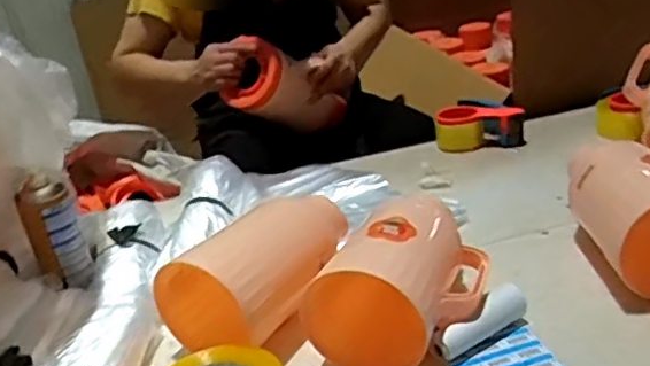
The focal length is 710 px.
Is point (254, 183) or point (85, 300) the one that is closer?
point (85, 300)

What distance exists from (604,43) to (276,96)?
72.8cm

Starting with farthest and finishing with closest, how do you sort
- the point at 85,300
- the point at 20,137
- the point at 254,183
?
the point at 254,183 → the point at 85,300 → the point at 20,137

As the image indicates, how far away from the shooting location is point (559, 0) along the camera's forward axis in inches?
60.56

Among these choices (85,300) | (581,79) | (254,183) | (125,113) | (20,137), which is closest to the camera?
(20,137)

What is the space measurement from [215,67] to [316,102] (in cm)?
23.5

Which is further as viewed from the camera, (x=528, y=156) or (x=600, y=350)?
(x=528, y=156)

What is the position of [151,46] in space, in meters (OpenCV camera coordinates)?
(-0.345, -0.269, 1.495)

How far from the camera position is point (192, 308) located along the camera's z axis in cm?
80.5

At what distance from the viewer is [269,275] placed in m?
0.84

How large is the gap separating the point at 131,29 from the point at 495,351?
1.05m

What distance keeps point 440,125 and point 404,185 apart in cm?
17.3

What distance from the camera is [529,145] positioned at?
1.24 metres

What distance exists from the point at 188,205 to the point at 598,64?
1.03 metres

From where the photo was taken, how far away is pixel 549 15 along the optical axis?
1568 mm

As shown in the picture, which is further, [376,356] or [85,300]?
[85,300]

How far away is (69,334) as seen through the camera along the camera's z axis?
815 millimetres

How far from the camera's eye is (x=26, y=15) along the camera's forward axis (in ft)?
8.78

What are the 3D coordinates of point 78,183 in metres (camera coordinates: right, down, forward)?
(-0.737, 0.007, 2.209)

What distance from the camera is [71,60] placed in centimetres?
279.2

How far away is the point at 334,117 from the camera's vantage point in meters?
1.54

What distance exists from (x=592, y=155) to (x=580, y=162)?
0.90 inches

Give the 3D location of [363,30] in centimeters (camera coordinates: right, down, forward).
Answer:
(8.3, -31.3, 151.6)
